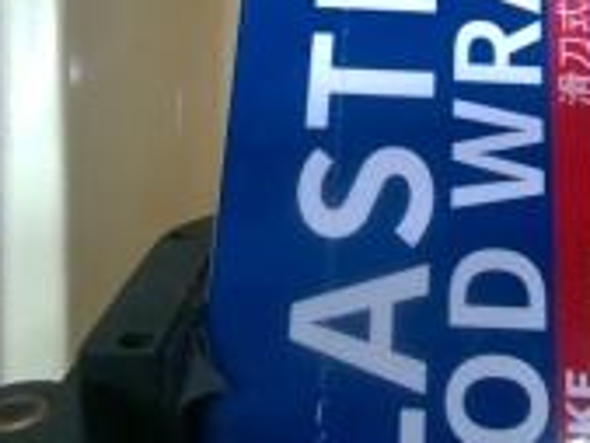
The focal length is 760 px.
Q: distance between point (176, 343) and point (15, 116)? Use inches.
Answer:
2.4 inches
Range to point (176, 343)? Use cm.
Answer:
7.7 centimetres
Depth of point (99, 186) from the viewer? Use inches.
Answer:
5.5 inches
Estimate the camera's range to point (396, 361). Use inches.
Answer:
3.1 inches
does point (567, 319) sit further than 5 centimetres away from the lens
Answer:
yes
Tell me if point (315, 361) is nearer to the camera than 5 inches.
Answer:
yes
